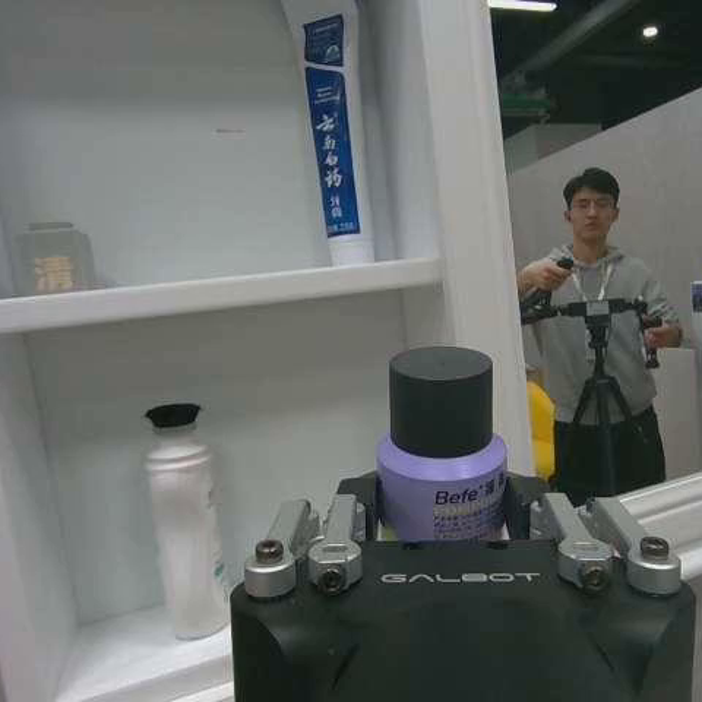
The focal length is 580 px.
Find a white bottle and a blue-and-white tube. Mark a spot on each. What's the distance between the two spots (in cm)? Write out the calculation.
White bottle: at (186, 524), depth ≈ 34.5 cm
Blue-and-white tube: at (335, 126), depth ≈ 40.0 cm
Difference in the image plane ≈ 27.4 cm
Depth difference = 40.0 - 34.5 = 5.5 cm
Total distance = sqrt(difference in the image plane^2 + depth difference^2) = sqrt(27.4^2 + 5.5^2) = 27.9 cm
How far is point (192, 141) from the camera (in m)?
0.41
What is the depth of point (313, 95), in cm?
40.1
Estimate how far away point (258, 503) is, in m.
0.42
